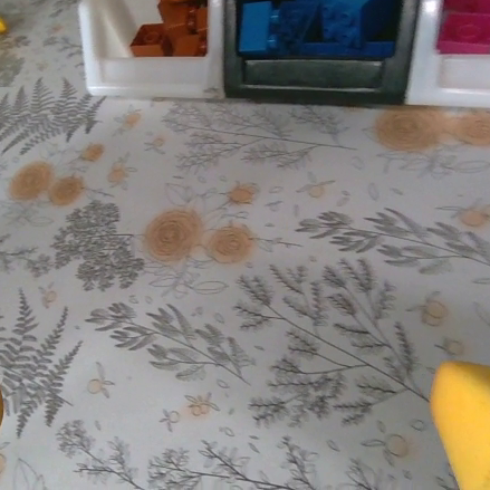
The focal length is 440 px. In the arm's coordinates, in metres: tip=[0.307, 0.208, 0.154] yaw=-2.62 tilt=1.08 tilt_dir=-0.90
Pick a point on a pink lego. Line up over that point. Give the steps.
Pink lego: pixel (467, 32)
Where the gripper would land: (296, 465)
Error right in the image ≈ 0.148 m
Error up in the image ≈ 0.242 m
Image right, in the arm's axes = (cos(yaw), sin(yaw)) = (cos(-2.62), sin(-2.62)) = (-0.867, -0.498)
Image up, in the arm's axes = (-sin(yaw), cos(yaw)) = (0.498, -0.867)
Move = error right × image right + error up × image up = 0.148 × (-0.867, -0.498) + 0.242 × (0.498, -0.867) = (-0.008, -0.284) m
New position = tip + move = (0.307, 0.208) + (-0.008, -0.284) = (0.299, -0.076) m
Length of the move = √((-0.008)² + (-0.284)²) = 0.284 m
Already lined up (within 0.02 m)? 0.284 ≥ 0.02, so no
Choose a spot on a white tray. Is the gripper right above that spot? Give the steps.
White tray: pixel (122, 1)
Where the gripper would land: (296, 465)
Error right in the image ≈ -0.096 m
Error up in the image ≈ 0.348 m
Image right, in the arm's axes = (cos(yaw), sin(yaw)) = (cos(-2.62), sin(-2.62)) = (-0.867, -0.498)
Image up, in the arm's axes = (-sin(yaw), cos(yaw)) = (0.498, -0.867)
Move = error right × image right + error up × image up = -0.096 × (-0.867, -0.498) + 0.348 × (0.498, -0.867) = (0.257, -0.254) m
New position = tip + move = (0.307, 0.208) + (0.257, -0.254) = (0.564, -0.046) m
Length of the move = √(0.257² + (-0.254)²) = 0.361 m
Lined up (within 0.02 m)? 0.361 ≥ 0.02, so no
